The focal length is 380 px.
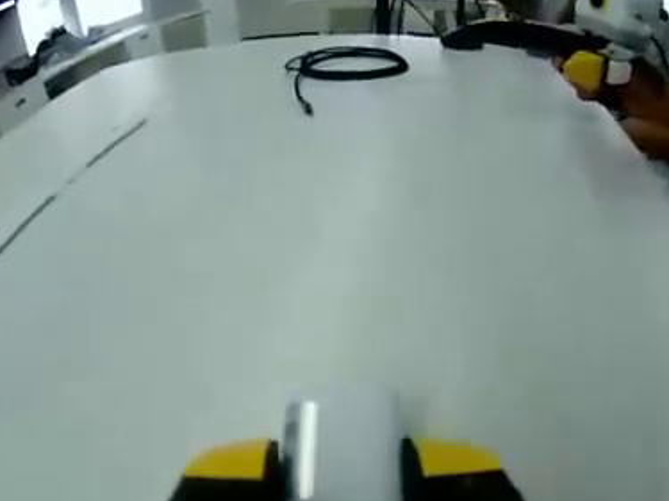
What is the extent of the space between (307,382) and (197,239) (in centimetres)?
12.6

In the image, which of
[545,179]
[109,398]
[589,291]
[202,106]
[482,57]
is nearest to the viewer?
[109,398]

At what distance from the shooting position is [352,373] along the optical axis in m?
0.15

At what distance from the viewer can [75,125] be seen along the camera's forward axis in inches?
19.56

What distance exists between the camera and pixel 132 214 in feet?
0.86

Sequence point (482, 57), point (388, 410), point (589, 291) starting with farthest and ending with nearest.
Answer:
point (482, 57), point (589, 291), point (388, 410)

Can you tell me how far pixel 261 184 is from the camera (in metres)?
0.27

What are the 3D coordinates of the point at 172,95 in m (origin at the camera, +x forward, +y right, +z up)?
(0.500, -0.246, 0.238)

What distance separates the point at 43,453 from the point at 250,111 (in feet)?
1.22

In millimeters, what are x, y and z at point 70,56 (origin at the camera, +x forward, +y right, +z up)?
(2443, -2390, 1798)

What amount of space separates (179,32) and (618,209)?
13.701ft

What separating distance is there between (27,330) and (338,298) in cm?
20.6

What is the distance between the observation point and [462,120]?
1.088ft

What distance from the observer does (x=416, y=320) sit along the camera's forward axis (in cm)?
17.1

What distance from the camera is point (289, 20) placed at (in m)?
4.30

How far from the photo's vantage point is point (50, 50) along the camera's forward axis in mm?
2358

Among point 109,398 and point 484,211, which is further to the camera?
point 484,211

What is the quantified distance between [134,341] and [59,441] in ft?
0.23

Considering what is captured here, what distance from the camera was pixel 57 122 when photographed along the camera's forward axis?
1.842ft

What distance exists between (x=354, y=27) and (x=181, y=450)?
2369 mm

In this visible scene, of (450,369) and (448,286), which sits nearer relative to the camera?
(450,369)

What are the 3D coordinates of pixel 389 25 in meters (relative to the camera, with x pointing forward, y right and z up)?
(0.875, 0.148, 0.606)

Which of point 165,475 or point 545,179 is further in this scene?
point 545,179
